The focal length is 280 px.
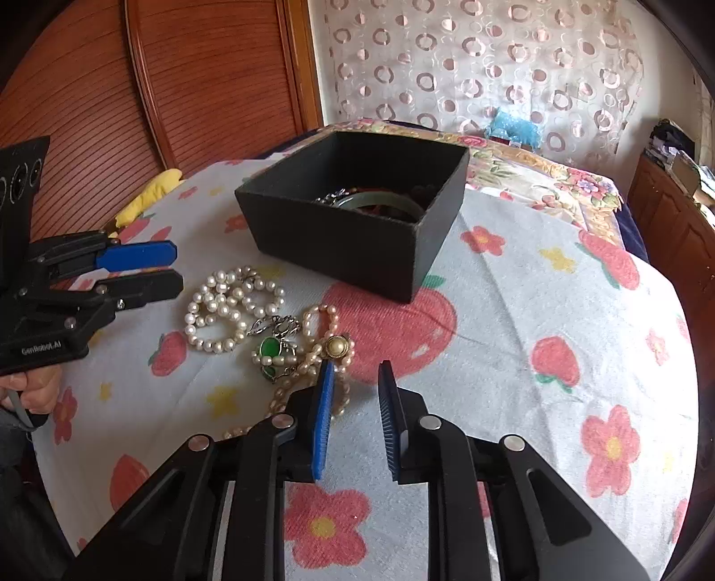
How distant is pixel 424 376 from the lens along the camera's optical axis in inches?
5.15

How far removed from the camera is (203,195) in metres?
0.305

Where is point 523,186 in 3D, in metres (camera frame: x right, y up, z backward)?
(0.591, 0.409, -0.785)

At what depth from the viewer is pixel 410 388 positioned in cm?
12.8

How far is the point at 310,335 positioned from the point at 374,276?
0.048m

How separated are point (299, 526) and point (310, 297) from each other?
0.426 feet

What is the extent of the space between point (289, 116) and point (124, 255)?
1274 millimetres

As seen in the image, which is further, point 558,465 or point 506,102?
point 506,102

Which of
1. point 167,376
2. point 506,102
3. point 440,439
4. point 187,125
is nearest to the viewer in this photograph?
point 440,439

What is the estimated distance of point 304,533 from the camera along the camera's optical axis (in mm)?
86

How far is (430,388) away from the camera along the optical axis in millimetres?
126

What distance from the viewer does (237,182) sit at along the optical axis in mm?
311

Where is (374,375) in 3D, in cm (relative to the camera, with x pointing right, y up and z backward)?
(0.9, -3.7, -13.4)

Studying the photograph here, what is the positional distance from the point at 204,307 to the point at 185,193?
10.77 inches

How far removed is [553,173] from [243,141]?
4.235 feet

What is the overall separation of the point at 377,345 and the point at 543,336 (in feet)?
0.327

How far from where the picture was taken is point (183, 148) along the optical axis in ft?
2.288

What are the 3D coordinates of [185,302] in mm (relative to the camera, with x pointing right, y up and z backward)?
(-130, -1, -181)

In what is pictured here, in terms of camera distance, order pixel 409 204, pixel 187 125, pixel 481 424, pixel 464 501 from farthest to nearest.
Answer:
pixel 187 125
pixel 409 204
pixel 481 424
pixel 464 501

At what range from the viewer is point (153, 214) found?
11.87 inches

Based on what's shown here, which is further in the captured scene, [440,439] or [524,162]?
[524,162]

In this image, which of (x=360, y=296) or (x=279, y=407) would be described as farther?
(x=360, y=296)

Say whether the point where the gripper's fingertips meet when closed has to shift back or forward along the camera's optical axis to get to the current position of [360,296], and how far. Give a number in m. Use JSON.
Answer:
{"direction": "forward", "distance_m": 0.038}

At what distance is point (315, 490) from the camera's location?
10.0 centimetres

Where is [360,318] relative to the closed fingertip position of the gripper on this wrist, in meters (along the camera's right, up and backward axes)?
(0.001, 0.027, -0.028)

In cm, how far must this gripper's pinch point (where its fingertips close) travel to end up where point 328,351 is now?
2.1

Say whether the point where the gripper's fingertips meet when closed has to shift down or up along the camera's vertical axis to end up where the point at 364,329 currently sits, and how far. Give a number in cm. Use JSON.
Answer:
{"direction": "up", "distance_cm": 2.1}
